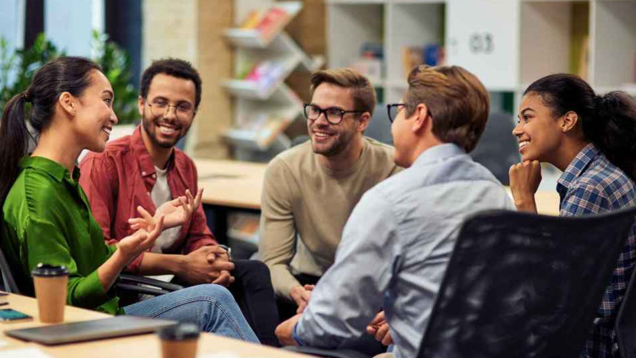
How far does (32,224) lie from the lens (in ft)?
7.85

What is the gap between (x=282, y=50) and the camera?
6.74 meters

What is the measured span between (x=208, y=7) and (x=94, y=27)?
87 centimetres

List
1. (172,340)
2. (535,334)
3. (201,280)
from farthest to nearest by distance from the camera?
(201,280), (535,334), (172,340)

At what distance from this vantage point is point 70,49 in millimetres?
6826

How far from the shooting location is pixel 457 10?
6.09 meters

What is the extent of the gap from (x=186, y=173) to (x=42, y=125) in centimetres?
82

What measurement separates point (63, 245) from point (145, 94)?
3.47ft

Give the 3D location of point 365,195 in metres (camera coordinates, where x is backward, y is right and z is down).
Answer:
(-2.00, 0.09, 0.03)

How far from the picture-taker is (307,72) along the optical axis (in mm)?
6867

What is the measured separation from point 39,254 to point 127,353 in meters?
0.61

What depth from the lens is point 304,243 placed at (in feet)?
10.9

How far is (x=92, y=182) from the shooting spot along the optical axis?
3.09 meters

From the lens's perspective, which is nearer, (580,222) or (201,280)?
(580,222)

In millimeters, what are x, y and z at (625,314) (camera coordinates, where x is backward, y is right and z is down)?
(-2413, 712, 314)

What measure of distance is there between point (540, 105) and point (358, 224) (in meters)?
1.03

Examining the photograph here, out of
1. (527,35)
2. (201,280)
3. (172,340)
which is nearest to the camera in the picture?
(172,340)

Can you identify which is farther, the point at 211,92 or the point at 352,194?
the point at 211,92

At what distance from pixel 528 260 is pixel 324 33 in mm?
5223

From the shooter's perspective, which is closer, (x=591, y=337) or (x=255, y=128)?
(x=591, y=337)

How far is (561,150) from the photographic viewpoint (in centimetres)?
278

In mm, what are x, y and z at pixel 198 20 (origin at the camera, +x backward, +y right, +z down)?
(-6548, -750, -997)

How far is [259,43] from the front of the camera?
644 centimetres
